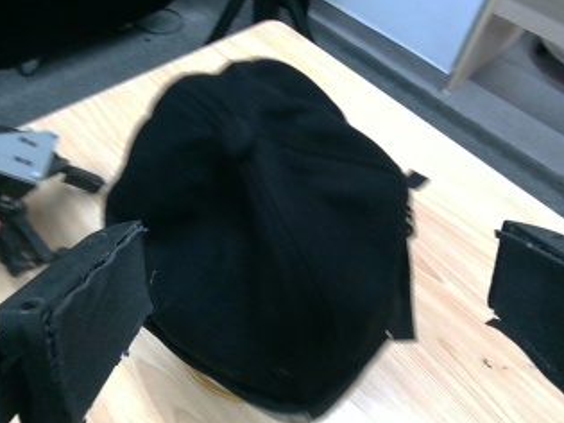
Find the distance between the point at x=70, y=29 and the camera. Around 1.46 meters
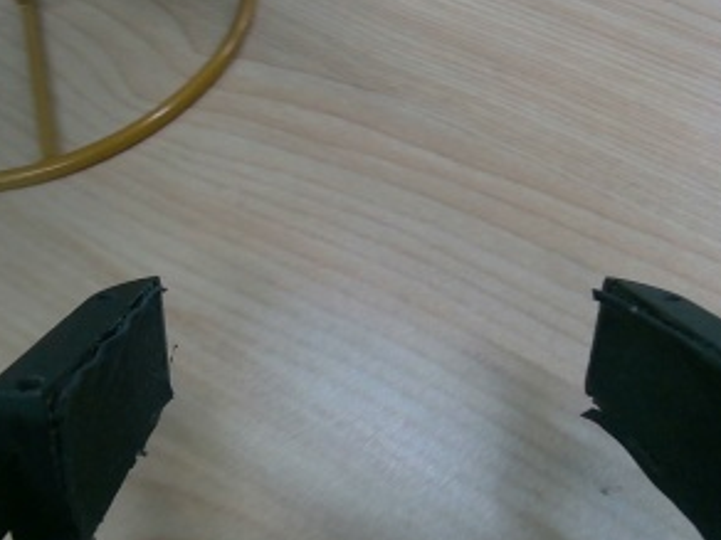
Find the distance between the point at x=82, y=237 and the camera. Around 0.14 meters
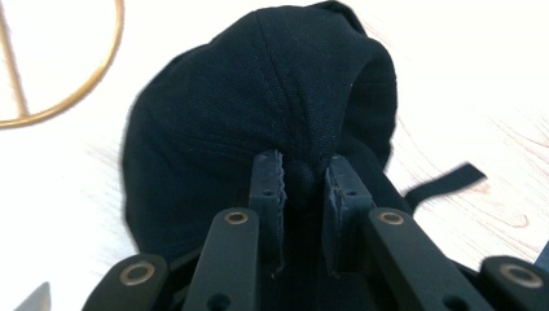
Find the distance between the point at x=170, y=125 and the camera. Around 0.13 meters
